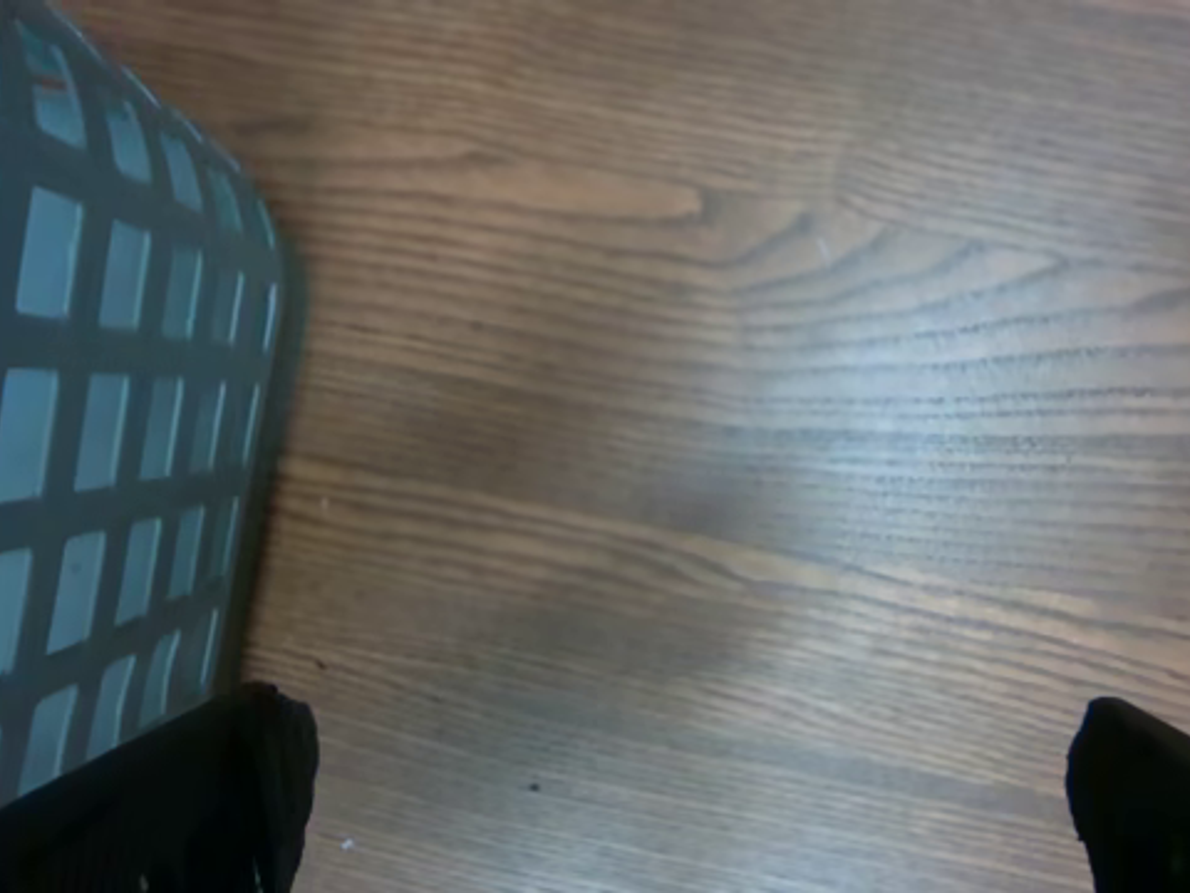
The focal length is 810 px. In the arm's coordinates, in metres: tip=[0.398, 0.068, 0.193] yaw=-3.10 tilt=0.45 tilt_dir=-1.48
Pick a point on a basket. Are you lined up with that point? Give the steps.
Basket: at (55, 425)
Spot straight below the gripper: (689, 539)
Gap right in the picture: about -0.127 m
Gap up in the picture: about 0.037 m
Picture right, in the arm's axes = (cos(yaw), sin(yaw)) = (cos(-3.10), sin(-3.10)) = (-0.999, -0.042)
Picture up, in the arm's axes = (-sin(yaw), cos(yaw)) = (0.042, -0.999)
Move = gap right * picture right + gap up * picture up = -0.127 * (-0.999, -0.042) + 0.037 * (0.042, -0.999) = (0.128, -0.032) m
Goal = tip + move = (0.398, 0.068) + (0.128, -0.032) = (0.526, 0.036) m
Distance to move = sqrt(0.128^2 + (-0.032)^2) = 0.132 m
Lined up (within 0.02 m)? 0.132 >= 0.02, so no
